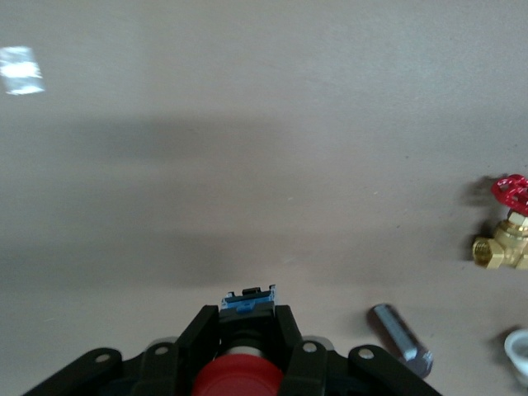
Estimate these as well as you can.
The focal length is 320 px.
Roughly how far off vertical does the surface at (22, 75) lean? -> approximately 90°
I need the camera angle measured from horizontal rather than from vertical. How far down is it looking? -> approximately 73°
